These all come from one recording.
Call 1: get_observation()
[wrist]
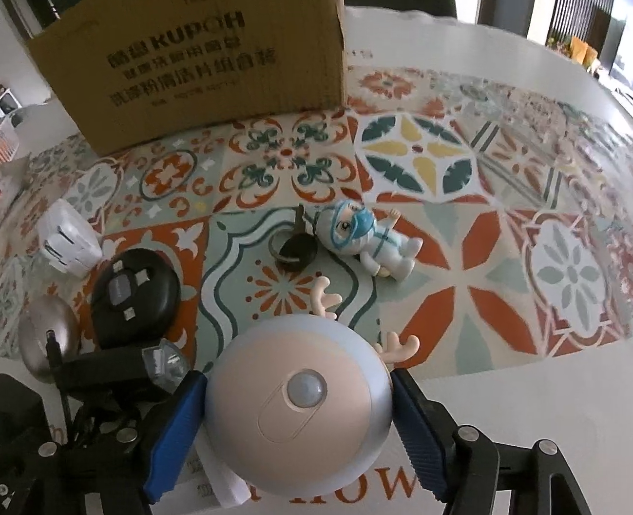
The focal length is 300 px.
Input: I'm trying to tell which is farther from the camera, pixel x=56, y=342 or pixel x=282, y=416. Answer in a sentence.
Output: Measured from the camera, the farther of pixel x=56, y=342 and pixel x=282, y=416 is pixel x=56, y=342.
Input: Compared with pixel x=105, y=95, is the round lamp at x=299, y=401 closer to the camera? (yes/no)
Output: Yes
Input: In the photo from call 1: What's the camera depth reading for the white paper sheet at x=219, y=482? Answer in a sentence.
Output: Looking through the camera, the white paper sheet at x=219, y=482 is about 0.09m away.
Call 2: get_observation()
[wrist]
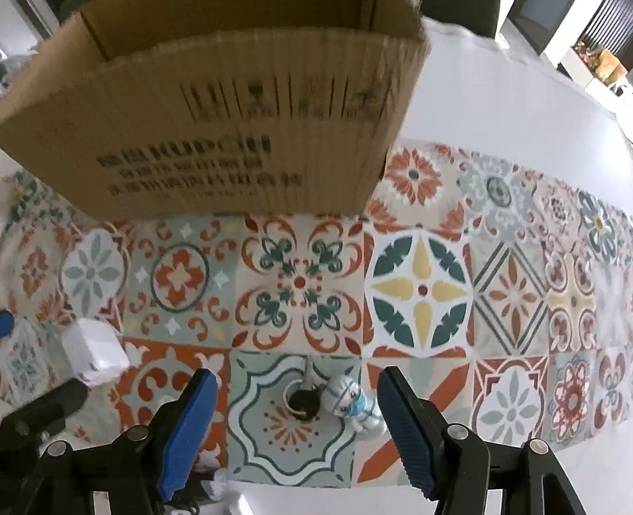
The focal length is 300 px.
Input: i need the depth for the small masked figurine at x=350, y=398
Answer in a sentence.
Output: Along the camera's viewing axis, the small masked figurine at x=350, y=398 is 0.17m out.
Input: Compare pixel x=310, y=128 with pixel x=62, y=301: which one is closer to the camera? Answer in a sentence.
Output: Between pixel x=310, y=128 and pixel x=62, y=301, the one more in the foreground is pixel x=310, y=128.
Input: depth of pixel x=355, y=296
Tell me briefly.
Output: From the viewpoint of this photo, pixel x=355, y=296 is 0.21m away.
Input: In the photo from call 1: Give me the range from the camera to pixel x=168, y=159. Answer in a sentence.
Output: From where the picture was taken, pixel x=168, y=159 is about 0.21m away.
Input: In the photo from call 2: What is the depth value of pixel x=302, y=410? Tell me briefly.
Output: The camera sees pixel x=302, y=410 at a depth of 0.18m.
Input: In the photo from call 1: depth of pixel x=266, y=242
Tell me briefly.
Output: Pixel x=266, y=242 sits 0.17m from the camera.
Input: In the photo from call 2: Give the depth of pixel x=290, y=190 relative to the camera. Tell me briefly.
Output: The distance between the lens and pixel x=290, y=190 is 0.19m.
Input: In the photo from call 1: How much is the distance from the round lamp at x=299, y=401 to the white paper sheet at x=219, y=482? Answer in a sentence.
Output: The 3D distance between the round lamp at x=299, y=401 and the white paper sheet at x=219, y=482 comes to 0.06m.
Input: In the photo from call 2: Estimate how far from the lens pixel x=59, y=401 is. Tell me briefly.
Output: From the lens, pixel x=59, y=401 is about 0.08m away.
